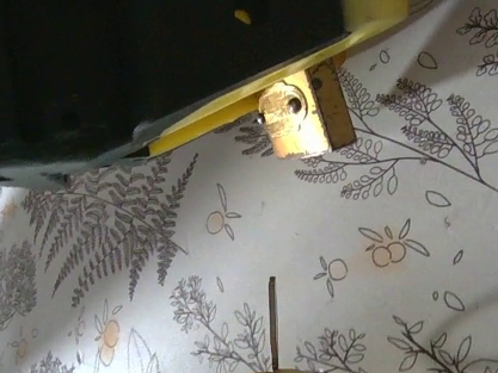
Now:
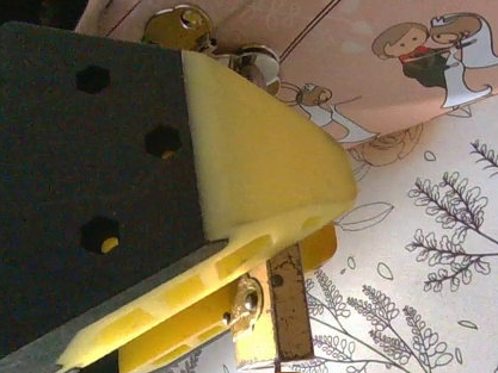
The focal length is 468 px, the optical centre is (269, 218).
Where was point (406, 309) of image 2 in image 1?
[452, 98]
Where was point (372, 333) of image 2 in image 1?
[405, 129]
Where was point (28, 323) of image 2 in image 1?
moved
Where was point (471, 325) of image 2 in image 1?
out of view
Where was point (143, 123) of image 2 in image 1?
out of view
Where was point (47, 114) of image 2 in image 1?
out of view
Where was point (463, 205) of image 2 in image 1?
out of view
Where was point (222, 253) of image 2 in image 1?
moved
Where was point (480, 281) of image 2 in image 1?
out of view
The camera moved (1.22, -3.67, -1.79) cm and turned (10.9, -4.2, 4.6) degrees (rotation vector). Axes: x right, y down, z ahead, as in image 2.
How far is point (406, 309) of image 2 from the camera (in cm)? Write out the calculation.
Same point in image 1: (452, 98)
Lens distortion: small
Corrected for the turn = (452, 98) rotated by (-10.9, 4.2, -4.6) degrees = (479, 172)
Parallax in y = 172 − 309 = -137 px
Pixels from centre = 172 − 218 = -46 px
Depth = (focal length × move down − pixels from centre × move ahead) ÷ parallax = (468 × (-3.67) − (-46) × (-1.79)) ÷ (-137) = (-1717.56 − 82.34) ÷ (-137) = -1799.9 ÷ (-137) = 13.1 cm
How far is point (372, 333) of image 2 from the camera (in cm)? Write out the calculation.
Same point in image 1: (405, 129)
Lens distortion: small
Corrected for the turn = (405, 129) rotated by (-10.9, 4.2, -4.6) degrees = (436, 206)
Parallax in y = 206 − 333 = -127 px
Pixels from centre = 206 − 218 = -12 px
Depth = (focal length × move down − pixels from centre × move ahead) ÷ parallax = (468 × (-3.67) − (-12) × (-1.79)) ÷ (-127) = (-1717.56 − 21.48) ÷ (-127) = -1739.04 ÷ (-127) = 13.7 cm
